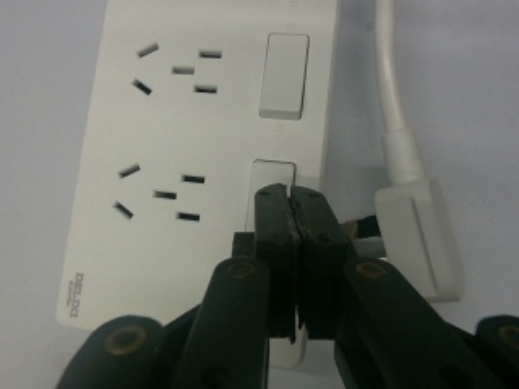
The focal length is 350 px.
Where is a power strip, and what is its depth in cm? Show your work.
Position in the image: (206, 123)
Opposite edges: (85, 144), (320, 182)
Size in the image = √((320 - 85)² + (182 - 144)²) = 238 px
Real size ≈ 8.3 cm
Distance = focal length × real size / size in the image = 350 × 8.3 / 238 = 12.2 cm
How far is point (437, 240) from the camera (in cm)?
9.3
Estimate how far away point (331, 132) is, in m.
0.137
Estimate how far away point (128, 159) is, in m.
0.122
